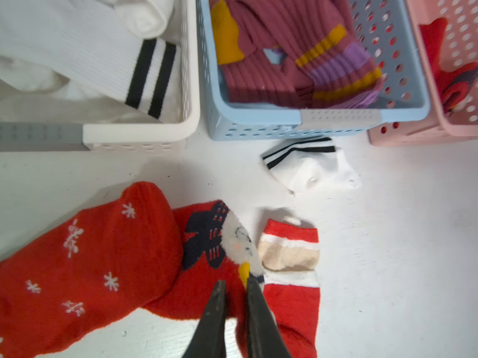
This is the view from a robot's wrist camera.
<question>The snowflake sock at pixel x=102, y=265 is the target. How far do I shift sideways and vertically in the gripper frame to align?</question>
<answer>10.3 centimeters to the left, 3.8 centimeters down</answer>
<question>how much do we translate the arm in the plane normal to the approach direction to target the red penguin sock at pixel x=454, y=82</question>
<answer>30.0 centimeters to the right, 7.1 centimeters up</answer>
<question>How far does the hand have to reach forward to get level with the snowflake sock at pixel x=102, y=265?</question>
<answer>4.6 centimeters</answer>
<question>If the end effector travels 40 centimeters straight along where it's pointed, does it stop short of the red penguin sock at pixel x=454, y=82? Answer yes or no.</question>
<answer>No</answer>
